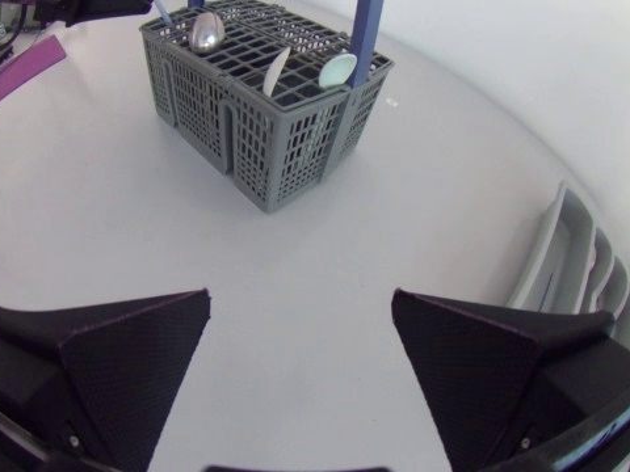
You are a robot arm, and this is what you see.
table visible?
Yes.
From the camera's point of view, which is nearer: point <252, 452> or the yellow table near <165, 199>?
I don't see the yellow table anywhere in the frame.
